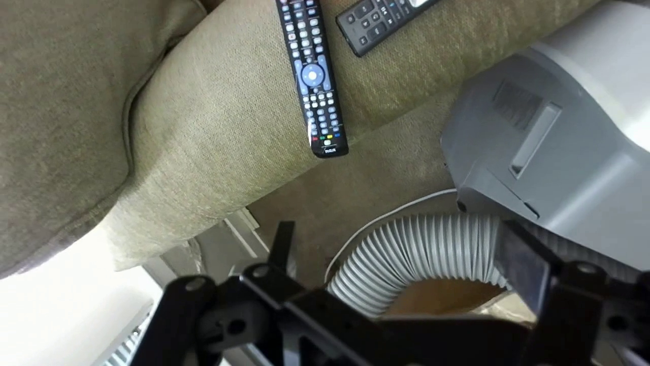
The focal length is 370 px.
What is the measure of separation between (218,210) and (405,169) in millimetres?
760

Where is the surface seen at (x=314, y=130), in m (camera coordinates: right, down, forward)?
(-0.016, -0.068, 0.463)

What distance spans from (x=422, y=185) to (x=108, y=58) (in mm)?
972

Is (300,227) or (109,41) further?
(300,227)

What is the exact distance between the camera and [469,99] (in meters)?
0.92

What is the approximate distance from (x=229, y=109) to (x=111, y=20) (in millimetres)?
205

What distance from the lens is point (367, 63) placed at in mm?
446

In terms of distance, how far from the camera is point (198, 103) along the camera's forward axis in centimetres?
51.2

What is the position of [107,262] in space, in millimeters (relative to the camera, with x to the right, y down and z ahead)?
(-400, 141, 680)

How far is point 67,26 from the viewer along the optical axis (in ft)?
1.54

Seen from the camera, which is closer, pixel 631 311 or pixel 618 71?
pixel 631 311

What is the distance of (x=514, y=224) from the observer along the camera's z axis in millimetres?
147

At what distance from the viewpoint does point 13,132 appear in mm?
431

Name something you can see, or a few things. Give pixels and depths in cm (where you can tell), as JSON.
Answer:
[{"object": "black remote", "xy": [320, 115], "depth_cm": 45.4}, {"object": "shorter dark remote", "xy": [378, 23], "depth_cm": 40.1}, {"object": "ribbed hose", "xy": [421, 254]}]

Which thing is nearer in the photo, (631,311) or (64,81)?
(631,311)

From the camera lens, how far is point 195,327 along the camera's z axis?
92 millimetres

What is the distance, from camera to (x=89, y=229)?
51.9 cm

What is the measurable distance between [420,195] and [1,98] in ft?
3.57
